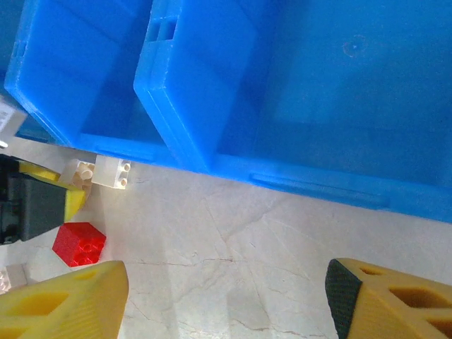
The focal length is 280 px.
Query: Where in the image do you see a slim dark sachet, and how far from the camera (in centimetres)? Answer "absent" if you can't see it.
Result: absent
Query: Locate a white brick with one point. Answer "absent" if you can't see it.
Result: (x=111, y=172)
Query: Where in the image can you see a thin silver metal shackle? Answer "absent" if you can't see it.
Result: absent
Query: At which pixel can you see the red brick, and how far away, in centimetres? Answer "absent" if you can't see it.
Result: (x=79, y=244), 27.6 cm
